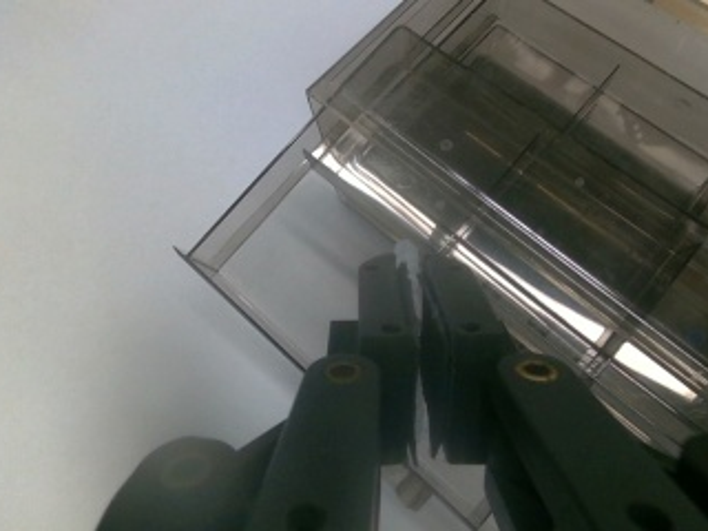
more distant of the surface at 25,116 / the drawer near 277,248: surface at 25,116
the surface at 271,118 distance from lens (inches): 12.2
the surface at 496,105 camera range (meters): 0.189
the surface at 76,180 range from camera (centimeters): 31.4
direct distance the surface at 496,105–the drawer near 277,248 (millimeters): 150
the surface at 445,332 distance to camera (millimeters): 79
